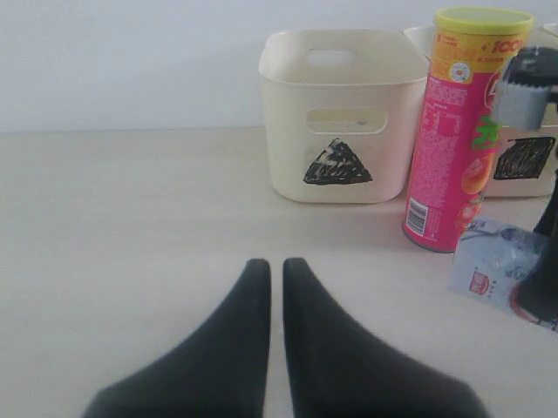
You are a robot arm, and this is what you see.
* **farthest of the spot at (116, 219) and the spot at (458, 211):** The spot at (116, 219)
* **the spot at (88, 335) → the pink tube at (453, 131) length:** 0.34 metres
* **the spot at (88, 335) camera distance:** 0.35 metres
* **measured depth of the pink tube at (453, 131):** 0.36 metres
